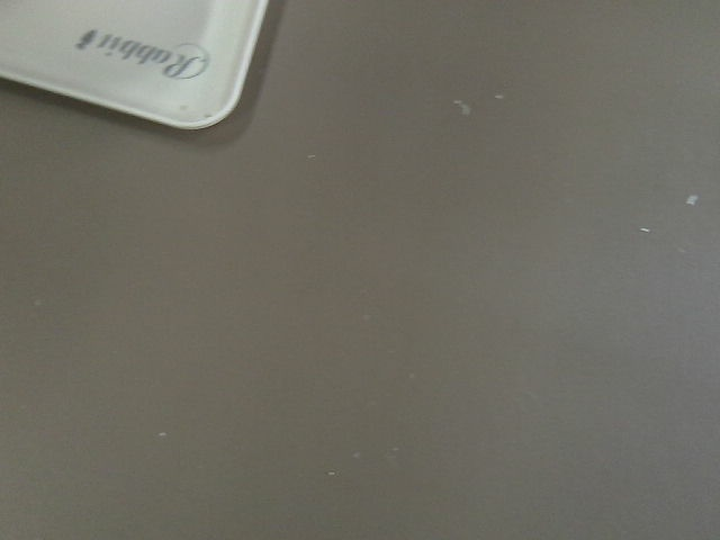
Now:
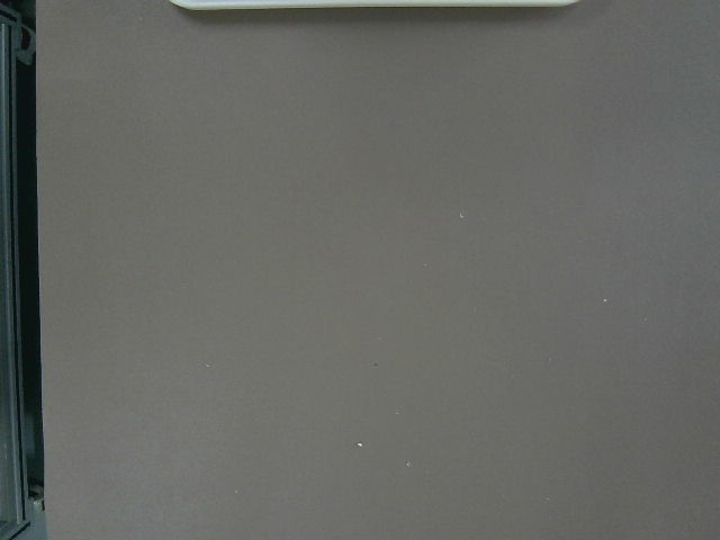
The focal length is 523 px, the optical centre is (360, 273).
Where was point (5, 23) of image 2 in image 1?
out of view
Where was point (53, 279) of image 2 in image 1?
out of view
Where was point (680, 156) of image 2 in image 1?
[256, 280]
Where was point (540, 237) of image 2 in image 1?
[102, 335]
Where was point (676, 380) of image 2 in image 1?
[213, 519]
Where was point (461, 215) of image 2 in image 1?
[27, 296]
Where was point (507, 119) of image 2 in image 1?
[96, 210]
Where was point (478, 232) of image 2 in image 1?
[40, 317]
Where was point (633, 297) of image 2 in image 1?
[185, 417]
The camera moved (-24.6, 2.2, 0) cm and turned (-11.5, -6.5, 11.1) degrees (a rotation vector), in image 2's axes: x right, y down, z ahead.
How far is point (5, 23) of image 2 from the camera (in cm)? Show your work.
Same point in image 1: out of view, so can't triangulate
Estimated depth ≈ 38.7 cm
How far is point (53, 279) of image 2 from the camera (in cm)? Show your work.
Same point in image 1: out of view, so can't triangulate
Estimated depth ≈ 38.8 cm
